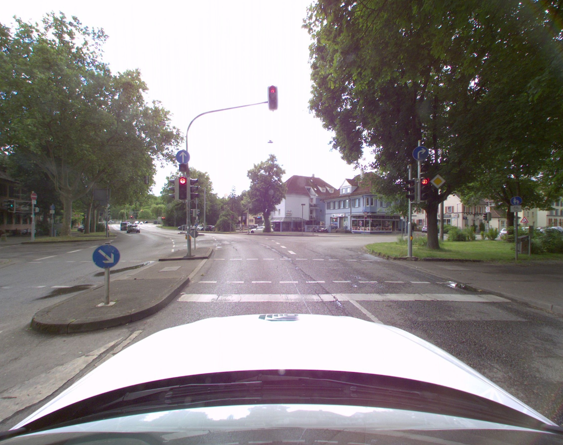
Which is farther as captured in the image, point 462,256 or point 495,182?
point 495,182

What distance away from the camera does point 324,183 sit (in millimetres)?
66308

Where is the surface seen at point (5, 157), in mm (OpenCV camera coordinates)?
(-26906, -6206, 22936)

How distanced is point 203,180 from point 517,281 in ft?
234

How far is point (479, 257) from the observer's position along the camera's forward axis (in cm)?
1157

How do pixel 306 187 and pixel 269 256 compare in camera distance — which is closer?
pixel 269 256

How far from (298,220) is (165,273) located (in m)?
50.5

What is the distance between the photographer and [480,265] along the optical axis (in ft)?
31.2

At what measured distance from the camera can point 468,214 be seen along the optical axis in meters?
50.0

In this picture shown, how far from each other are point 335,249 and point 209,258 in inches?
303

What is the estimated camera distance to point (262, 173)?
35.4m

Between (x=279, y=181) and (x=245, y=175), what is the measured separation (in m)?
5.11

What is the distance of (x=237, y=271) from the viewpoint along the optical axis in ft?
24.8

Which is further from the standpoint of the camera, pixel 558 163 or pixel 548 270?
pixel 558 163

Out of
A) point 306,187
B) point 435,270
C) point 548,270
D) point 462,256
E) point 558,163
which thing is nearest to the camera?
point 435,270

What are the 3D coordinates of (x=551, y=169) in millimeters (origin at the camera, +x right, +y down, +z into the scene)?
(19510, -3783, 18180)

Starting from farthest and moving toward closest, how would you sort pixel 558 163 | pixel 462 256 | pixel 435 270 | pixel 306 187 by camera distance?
pixel 306 187
pixel 558 163
pixel 462 256
pixel 435 270

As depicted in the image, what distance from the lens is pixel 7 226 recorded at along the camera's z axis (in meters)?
27.8

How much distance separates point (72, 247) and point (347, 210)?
42519 mm

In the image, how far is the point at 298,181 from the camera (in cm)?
6245

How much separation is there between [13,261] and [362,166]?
1903cm

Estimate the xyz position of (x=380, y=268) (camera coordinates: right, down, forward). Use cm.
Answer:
(339, 157, 849)

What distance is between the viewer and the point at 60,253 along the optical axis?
13400 mm
